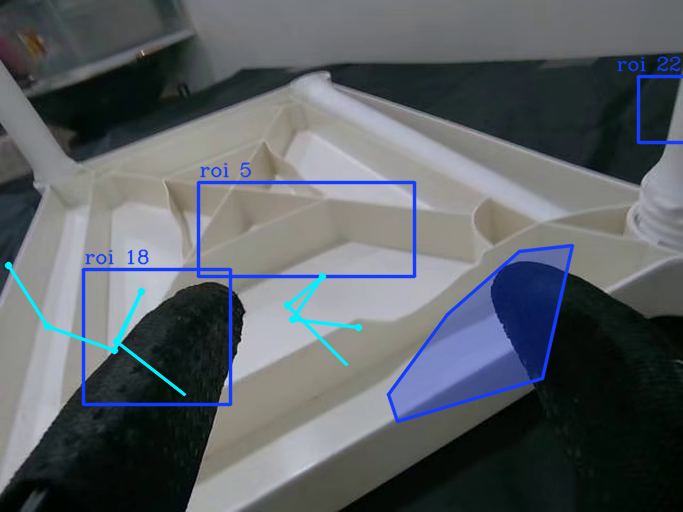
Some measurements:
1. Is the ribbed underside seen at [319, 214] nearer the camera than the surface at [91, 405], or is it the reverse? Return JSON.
{"result": "surface at [91, 405]"}
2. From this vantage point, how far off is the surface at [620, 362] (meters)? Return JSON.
{"result_m": 0.064}
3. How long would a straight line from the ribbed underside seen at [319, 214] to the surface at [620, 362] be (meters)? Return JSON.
{"result_m": 0.200}
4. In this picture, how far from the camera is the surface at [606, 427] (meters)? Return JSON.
{"result_m": 0.066}
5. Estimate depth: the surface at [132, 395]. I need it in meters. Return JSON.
{"result_m": 0.060}
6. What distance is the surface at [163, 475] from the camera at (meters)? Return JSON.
{"result_m": 0.062}
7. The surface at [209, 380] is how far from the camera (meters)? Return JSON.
{"result_m": 0.081}
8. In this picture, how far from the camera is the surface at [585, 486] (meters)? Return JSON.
{"result_m": 0.069}
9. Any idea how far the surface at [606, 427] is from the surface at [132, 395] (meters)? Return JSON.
{"result_m": 0.070}
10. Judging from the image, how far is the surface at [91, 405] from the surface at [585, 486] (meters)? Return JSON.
{"result_m": 0.075}
